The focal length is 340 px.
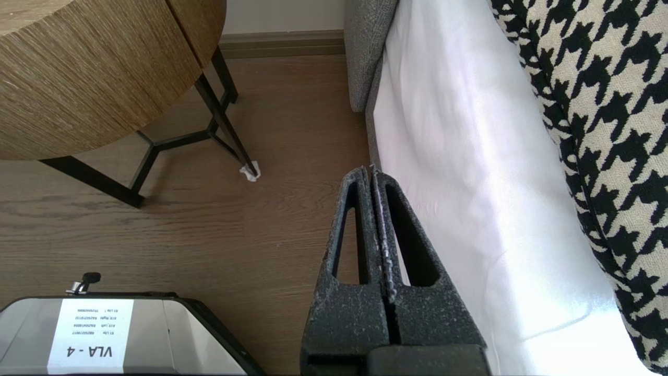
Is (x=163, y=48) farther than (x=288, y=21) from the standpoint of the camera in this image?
No

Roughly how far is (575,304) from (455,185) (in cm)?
8.8

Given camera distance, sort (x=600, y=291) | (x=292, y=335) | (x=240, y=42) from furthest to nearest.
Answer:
1. (x=240, y=42)
2. (x=292, y=335)
3. (x=600, y=291)

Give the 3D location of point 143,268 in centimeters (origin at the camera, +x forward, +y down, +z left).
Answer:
(72.8, 17.4, 41.9)

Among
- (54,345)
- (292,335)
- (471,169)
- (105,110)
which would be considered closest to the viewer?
(471,169)

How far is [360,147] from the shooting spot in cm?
80.9

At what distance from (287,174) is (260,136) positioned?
0.122 meters

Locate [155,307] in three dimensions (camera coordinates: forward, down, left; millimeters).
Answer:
(469, 168, 253)

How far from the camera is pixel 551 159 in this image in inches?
6.96

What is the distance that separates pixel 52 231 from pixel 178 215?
282 mm

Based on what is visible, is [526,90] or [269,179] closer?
[526,90]

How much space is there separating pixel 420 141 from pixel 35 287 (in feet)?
2.882

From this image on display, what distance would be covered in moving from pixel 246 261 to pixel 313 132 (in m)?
0.337

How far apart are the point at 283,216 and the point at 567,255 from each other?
2.105 feet

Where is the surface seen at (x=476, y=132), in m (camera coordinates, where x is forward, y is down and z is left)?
(0.191, -0.032, -0.081)

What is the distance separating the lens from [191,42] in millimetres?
325

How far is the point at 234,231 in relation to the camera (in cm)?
75.0

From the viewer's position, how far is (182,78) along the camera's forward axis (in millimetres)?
341

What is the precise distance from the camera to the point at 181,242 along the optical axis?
2.438ft

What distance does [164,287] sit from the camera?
0.717 metres

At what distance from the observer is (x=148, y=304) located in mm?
470

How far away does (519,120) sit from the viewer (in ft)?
0.609
